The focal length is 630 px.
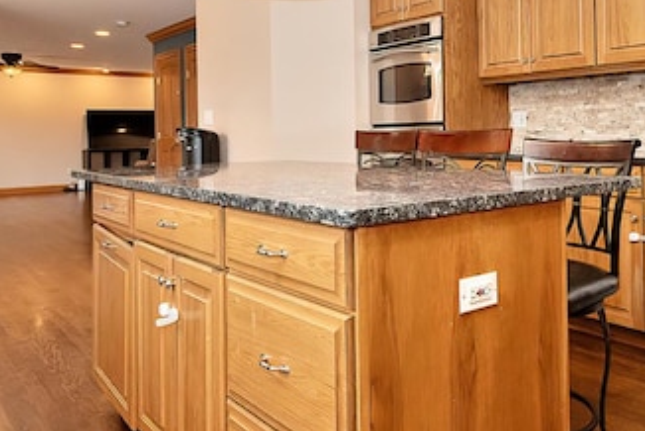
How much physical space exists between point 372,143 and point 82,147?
36.5ft

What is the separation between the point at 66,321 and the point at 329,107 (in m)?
2.00

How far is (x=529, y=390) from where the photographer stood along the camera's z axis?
1.34 meters

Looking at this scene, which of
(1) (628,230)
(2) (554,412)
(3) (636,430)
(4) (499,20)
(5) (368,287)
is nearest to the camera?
(5) (368,287)

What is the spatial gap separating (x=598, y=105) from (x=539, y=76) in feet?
1.27

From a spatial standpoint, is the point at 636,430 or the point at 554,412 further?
the point at 636,430

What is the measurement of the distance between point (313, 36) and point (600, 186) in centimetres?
328

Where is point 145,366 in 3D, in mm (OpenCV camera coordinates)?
(-507, 442, 2054)

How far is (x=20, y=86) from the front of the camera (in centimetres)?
1226

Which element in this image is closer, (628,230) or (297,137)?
(628,230)

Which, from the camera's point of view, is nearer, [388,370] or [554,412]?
[388,370]

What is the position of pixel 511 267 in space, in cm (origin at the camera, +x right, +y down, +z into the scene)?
(40, 11, 128)

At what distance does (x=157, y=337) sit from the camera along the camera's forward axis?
1939 mm

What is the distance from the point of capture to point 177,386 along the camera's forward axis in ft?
6.00

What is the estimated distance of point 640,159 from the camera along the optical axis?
8.49 ft

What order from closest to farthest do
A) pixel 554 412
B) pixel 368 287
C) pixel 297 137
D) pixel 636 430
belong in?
pixel 368 287 → pixel 554 412 → pixel 636 430 → pixel 297 137

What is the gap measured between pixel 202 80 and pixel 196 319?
4111mm

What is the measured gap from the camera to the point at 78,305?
13.7 feet

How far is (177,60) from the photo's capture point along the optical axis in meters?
7.53

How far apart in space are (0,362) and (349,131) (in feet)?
7.40

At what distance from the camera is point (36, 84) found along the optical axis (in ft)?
40.5

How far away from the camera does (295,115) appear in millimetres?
4451

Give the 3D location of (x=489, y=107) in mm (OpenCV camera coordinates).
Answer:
(1072, -691, 3865)
